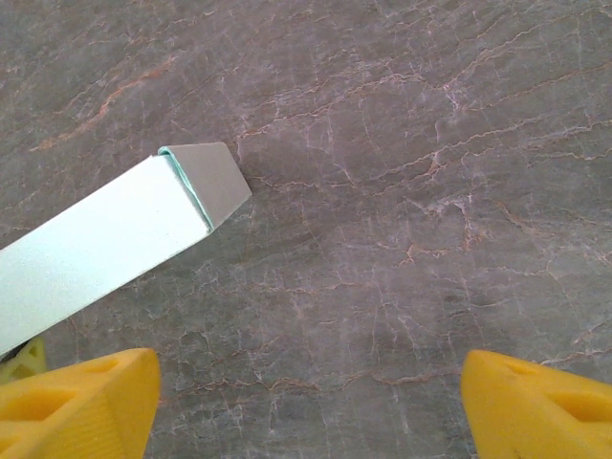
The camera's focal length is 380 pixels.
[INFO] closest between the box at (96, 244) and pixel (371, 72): the box at (96, 244)
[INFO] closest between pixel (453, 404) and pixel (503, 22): pixel (453, 404)
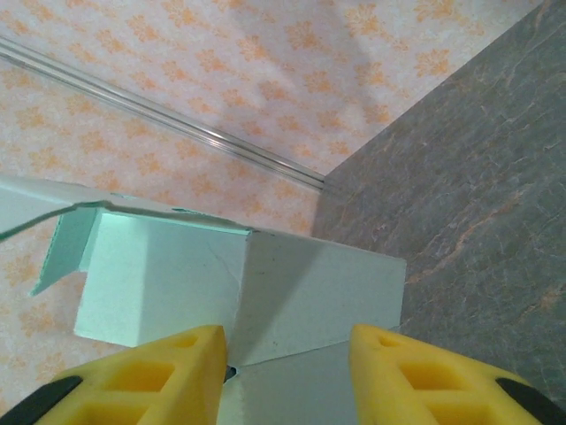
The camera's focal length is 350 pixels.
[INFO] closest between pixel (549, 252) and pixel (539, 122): pixel (549, 252)
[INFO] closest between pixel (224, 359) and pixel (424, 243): pixel (224, 359)
